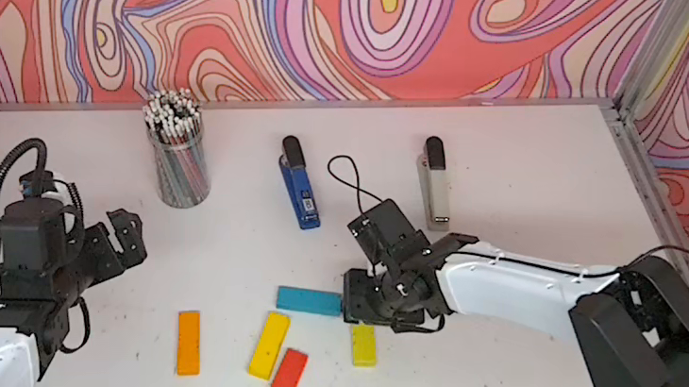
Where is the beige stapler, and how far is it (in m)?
(435, 181), 1.078 m
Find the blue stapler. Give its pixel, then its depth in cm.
(294, 160), 109.1 cm
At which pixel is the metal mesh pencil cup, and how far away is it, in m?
(175, 119), 0.956 m
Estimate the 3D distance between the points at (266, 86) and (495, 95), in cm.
42.1
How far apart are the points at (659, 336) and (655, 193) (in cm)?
69.1
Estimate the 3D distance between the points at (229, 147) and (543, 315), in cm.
71.9
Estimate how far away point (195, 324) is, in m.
0.954
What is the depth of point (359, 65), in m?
1.209
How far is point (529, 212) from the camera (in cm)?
108.7
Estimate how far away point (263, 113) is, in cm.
127.2
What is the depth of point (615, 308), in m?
0.515
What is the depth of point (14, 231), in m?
0.655
